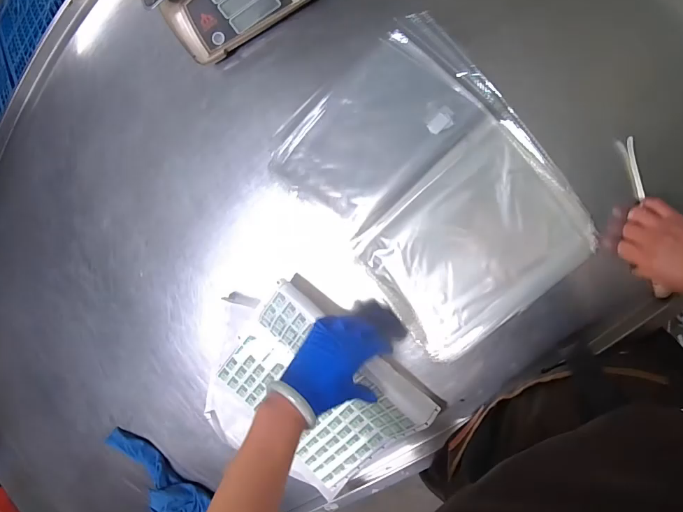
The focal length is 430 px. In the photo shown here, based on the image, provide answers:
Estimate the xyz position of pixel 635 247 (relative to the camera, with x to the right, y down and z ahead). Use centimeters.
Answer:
(30.4, -1.9, 37.6)

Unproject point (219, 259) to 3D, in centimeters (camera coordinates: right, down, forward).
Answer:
(-16.6, 0.1, 57.3)

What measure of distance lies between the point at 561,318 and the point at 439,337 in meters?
0.153

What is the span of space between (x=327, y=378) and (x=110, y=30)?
2.146 feet

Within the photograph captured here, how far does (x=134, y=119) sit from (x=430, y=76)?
16.62 inches

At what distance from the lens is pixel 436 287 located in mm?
481

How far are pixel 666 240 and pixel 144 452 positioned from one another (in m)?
0.826

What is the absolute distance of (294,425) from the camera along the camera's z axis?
393mm

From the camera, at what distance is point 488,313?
0.467 m

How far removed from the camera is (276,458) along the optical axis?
370 mm

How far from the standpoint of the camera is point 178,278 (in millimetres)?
589

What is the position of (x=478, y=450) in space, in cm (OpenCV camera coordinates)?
(12.3, 17.6, 34.9)

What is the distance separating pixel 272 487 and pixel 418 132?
40.1 cm

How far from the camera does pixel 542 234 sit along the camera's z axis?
442 millimetres

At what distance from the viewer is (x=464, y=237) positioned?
0.468m

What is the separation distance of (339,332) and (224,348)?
21.4 cm

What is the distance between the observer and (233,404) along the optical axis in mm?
589

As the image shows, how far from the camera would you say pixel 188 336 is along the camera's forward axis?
0.599m
